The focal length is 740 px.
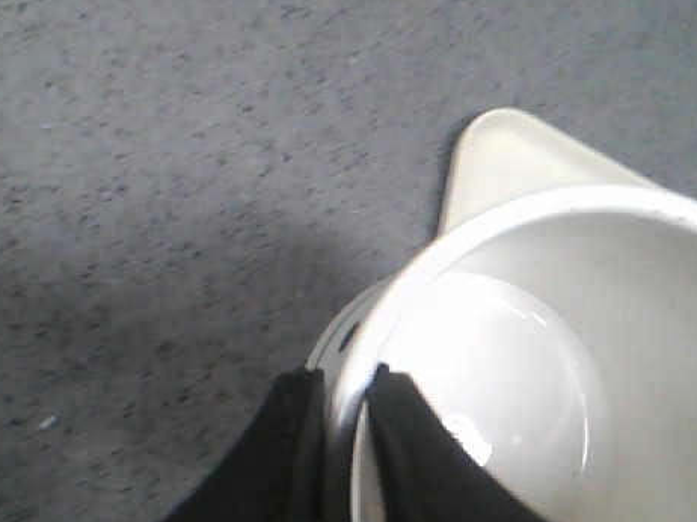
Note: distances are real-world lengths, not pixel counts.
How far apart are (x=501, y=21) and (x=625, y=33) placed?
9.7 centimetres

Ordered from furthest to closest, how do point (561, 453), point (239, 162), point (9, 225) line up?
point (239, 162) > point (9, 225) > point (561, 453)

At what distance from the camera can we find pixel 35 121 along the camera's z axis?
0.25m

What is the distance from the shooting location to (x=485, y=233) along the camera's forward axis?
122mm

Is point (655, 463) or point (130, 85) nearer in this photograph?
point (655, 463)

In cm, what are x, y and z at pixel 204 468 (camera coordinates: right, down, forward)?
(-4.9, 7.0, 25.1)

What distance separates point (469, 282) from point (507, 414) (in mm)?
34

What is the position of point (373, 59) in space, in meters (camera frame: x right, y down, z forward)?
(0.011, -0.090, 0.329)

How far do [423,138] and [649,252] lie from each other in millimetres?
197

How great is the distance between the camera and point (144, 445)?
9.57 inches

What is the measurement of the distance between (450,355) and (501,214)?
71 millimetres

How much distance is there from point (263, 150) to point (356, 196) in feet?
0.15

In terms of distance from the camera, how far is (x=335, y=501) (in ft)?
0.36

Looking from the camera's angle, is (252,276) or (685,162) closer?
(252,276)

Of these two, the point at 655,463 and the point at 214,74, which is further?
the point at 214,74

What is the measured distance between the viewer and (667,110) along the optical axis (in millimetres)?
432

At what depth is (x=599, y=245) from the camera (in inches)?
5.95

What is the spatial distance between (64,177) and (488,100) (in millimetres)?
203

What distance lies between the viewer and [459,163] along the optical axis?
32.6 cm

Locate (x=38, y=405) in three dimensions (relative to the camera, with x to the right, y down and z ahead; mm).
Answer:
(-96, 45, 230)

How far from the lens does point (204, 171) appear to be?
276 mm

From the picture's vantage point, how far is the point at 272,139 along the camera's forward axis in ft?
0.96

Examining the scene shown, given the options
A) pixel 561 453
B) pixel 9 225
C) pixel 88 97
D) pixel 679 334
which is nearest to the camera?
pixel 679 334
